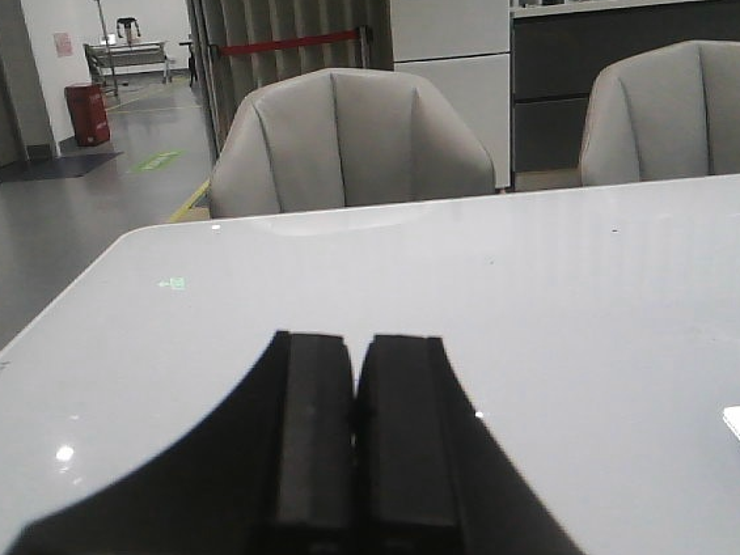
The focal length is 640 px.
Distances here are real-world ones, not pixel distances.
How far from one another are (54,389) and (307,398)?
50.5cm

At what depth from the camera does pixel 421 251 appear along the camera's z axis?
745mm

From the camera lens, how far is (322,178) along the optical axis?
1145 millimetres

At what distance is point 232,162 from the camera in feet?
3.510

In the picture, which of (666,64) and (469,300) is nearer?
(469,300)

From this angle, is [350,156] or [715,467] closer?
[715,467]

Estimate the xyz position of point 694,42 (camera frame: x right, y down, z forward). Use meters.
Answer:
(0.550, -0.399, 1.083)

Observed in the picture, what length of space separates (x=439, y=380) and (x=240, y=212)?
98.0cm

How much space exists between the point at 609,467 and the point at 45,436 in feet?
1.246

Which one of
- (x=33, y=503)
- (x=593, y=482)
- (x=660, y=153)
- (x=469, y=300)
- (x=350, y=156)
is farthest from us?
(x=350, y=156)

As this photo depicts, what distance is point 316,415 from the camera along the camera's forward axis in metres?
0.089

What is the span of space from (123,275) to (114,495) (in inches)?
29.12

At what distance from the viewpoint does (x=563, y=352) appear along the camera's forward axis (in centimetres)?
51.0

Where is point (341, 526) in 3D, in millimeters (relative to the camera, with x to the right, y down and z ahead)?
(-3, 27, 72)

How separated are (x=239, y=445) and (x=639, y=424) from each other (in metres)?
0.396

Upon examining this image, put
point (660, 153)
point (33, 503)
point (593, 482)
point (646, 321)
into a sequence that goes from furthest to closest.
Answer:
1. point (660, 153)
2. point (646, 321)
3. point (33, 503)
4. point (593, 482)

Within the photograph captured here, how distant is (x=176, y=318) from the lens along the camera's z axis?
2.074 feet

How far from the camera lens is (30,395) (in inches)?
20.53

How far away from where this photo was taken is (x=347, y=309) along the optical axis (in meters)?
0.616

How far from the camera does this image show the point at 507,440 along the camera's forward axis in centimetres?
41.7

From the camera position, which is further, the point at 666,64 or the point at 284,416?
the point at 666,64

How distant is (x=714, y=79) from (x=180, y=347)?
950 millimetres

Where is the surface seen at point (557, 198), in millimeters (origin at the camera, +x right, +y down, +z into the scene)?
(259, -110, 891)
